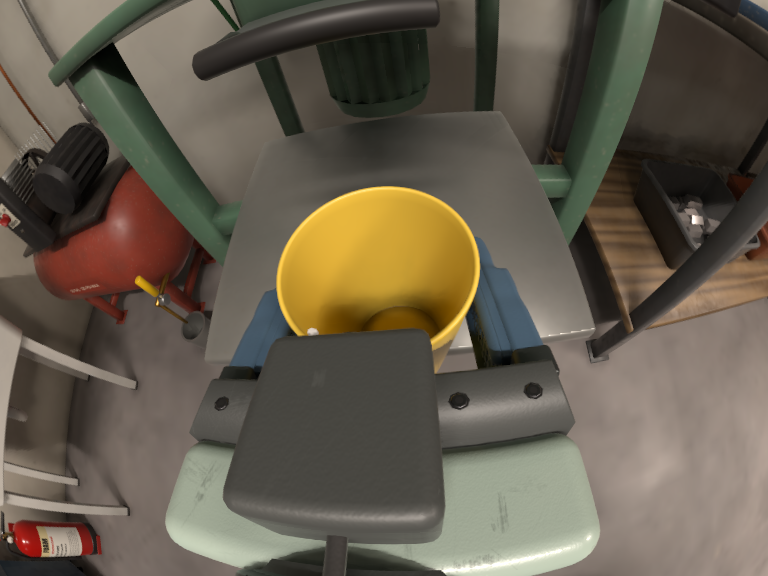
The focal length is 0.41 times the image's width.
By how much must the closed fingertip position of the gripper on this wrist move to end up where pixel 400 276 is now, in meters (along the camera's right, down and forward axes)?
(0.008, 0.003, 0.019)

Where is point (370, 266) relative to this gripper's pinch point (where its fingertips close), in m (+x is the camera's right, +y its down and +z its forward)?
(-0.009, -0.002, 0.009)

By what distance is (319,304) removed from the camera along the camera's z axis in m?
0.145

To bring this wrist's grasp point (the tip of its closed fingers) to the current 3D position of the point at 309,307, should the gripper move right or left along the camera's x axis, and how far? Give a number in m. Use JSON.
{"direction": "left", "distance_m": 0.034}

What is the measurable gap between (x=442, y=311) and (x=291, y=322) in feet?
0.318

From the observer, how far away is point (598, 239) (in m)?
0.668

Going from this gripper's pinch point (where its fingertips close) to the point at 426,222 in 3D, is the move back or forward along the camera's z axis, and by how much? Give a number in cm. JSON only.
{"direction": "back", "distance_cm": 2.6}

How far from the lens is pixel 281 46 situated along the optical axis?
7.2 centimetres

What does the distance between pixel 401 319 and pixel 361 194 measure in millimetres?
97

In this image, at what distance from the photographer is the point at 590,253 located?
0.898m

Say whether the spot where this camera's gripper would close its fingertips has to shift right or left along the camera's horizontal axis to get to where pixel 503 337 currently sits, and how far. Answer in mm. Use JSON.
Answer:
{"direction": "right", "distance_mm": 36}

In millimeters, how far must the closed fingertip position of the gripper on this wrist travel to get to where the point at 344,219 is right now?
36

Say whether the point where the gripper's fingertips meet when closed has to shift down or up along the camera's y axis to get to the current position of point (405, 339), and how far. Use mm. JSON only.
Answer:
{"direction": "down", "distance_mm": 19}

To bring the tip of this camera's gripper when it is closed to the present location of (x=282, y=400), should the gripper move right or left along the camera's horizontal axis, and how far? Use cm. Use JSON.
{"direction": "left", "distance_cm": 1.8}

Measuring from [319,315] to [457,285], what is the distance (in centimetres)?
6.4

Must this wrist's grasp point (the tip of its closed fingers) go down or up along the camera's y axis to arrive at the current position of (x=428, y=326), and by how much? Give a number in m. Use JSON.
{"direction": "down", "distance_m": 0.034}

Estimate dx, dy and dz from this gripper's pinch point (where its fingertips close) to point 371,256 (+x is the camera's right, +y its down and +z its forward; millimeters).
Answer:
(-8, -7, 3)

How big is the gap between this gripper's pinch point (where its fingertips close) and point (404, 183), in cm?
16.2

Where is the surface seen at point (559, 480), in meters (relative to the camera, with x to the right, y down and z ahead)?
(0.033, 0.037, 0.045)

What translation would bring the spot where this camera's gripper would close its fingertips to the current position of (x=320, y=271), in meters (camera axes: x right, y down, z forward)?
(-0.031, 0.002, -0.015)
